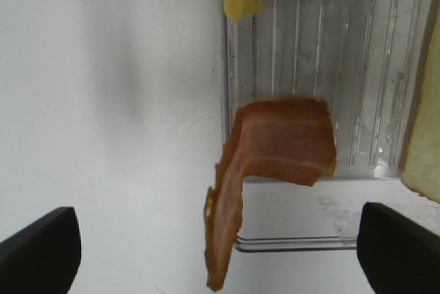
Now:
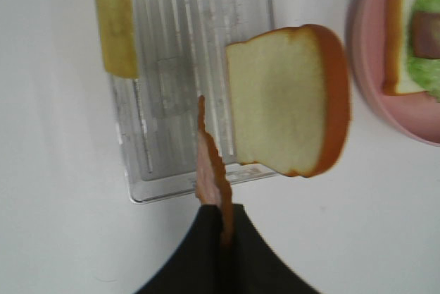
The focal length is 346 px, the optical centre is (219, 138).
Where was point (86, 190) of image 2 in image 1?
[154, 180]
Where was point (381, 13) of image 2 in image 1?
out of view
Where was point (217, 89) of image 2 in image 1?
[398, 49]
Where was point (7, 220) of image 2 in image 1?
[43, 203]
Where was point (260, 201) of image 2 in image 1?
hidden
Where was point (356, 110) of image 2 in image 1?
out of view
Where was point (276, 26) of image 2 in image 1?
out of view
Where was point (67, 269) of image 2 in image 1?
[120, 274]
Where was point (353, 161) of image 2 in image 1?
out of view
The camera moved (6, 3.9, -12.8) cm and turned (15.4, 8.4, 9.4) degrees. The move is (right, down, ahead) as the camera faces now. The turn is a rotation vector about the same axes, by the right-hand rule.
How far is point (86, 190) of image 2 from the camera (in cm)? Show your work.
Match in image 1: (154, 180)
Lens distortion: small
Corrected for the turn = (154, 180) rotated by (-15.4, -8.4, -9.4) degrees = (109, 300)
Disparity in y = 300 - 190 = 110 px
Pixels from centre = 300 - 138 = 162 px
Depth = (focal length * move down - pixels from centre * move ahead) / disparity = (346 * 3.9 - 162 * (-12.8)) / 110 = (1349.4 - (-2073.6)) / 110 = 3423 / 110 = 31.1 cm
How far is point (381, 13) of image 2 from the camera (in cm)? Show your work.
Match in image 1: out of view, so can't triangulate
Depth by eye ~ 33.9 cm
